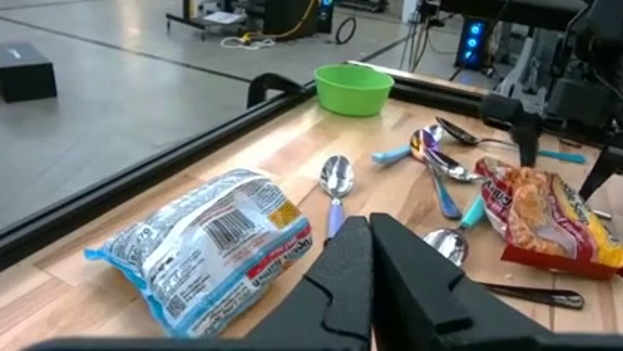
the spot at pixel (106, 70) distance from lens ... 11 ft.
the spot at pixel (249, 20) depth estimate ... 14 ft.
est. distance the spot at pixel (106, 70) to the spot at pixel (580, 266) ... 11 ft.
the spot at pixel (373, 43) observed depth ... 14 ft.
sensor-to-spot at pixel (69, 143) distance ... 8 ft.
